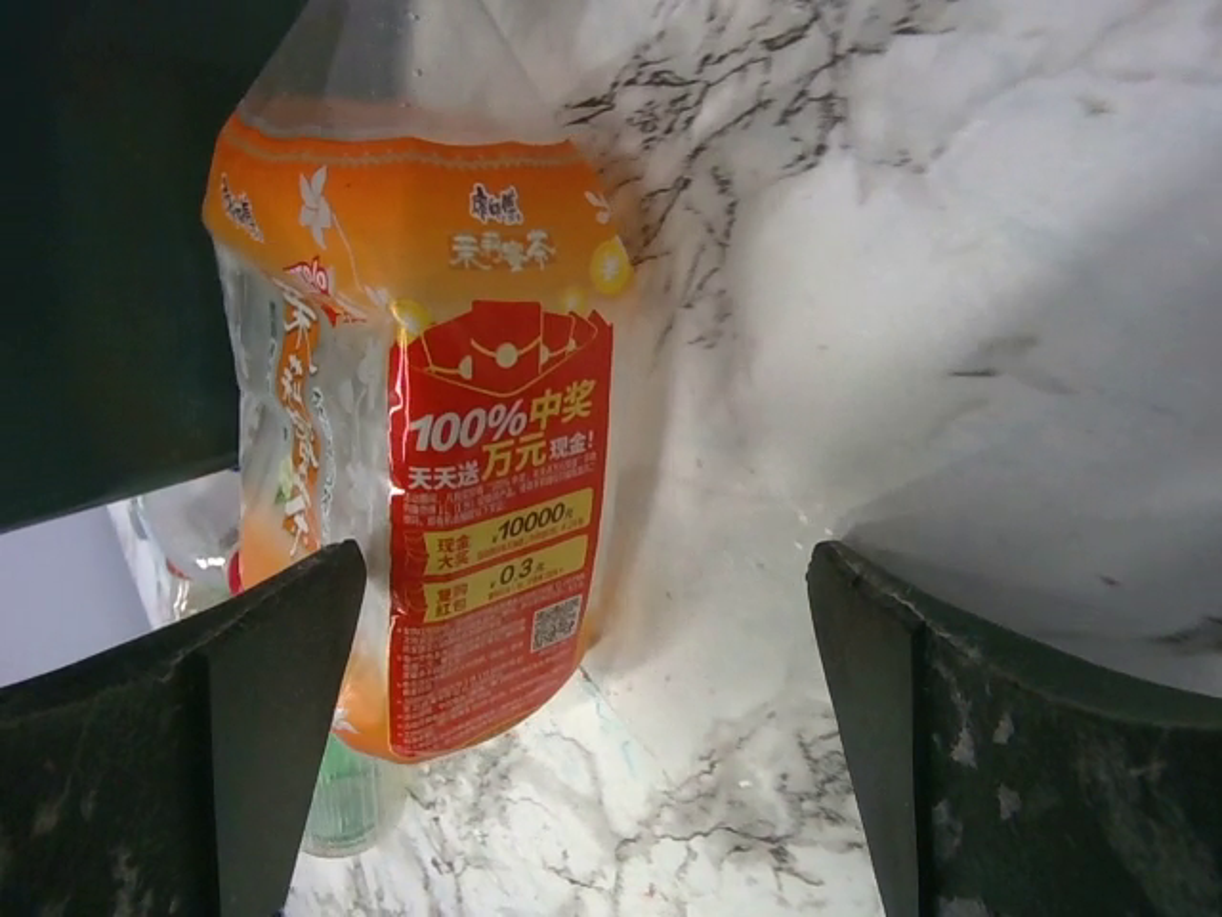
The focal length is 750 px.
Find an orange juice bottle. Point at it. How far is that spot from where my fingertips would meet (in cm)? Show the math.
Where the fingertips would meet: pixel (587, 562), depth ≈ 14.9 cm
Orange juice bottle: pixel (426, 272), depth ≈ 13.0 cm
Forward = object depth - fingertip depth = 13.0 - 14.9 = -1.9 cm
Right of the fingertips ≈ -2.7 cm
Down from the fingertips ≈ -5.3 cm
Total distance = √(forward² + right² + down²) = √((-1.9)² + (-2.7)² + (-5.3)²) = 6.2 cm
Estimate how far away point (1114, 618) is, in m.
0.116
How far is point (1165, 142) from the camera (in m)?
0.099
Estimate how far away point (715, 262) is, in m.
0.156
